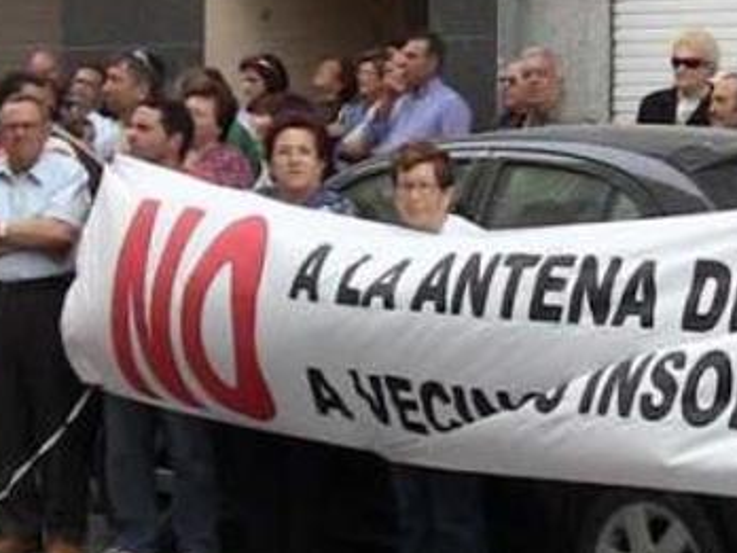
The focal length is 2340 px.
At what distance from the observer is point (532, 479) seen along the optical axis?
24.0 feet

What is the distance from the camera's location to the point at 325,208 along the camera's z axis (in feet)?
26.2

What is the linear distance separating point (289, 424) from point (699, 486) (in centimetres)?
174

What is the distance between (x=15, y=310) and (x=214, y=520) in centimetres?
111

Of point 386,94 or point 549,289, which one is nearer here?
point 549,289

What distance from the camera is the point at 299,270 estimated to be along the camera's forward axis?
25.2ft

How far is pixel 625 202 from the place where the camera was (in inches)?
284

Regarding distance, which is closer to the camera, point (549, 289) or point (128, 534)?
point (549, 289)

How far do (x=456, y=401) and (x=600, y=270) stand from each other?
62 cm

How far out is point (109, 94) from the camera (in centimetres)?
1127

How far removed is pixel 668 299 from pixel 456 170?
1.34 meters

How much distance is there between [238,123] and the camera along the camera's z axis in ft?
34.2

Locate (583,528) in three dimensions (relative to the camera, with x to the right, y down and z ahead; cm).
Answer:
(67, 79, 727)

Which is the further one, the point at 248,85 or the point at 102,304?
the point at 248,85

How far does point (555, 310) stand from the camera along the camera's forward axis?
6935 mm

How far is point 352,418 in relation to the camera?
24.5 feet

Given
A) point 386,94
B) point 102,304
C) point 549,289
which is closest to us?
point 549,289

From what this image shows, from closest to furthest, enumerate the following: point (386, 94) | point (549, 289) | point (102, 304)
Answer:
point (549, 289) < point (102, 304) < point (386, 94)

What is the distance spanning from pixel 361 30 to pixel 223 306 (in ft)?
33.1

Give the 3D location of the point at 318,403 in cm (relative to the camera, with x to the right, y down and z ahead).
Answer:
(-16, 41, 759)

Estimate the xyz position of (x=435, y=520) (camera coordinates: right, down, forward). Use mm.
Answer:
(211, 772, 7408)

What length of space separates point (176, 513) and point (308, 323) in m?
1.26

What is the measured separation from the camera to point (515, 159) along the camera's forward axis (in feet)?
25.1
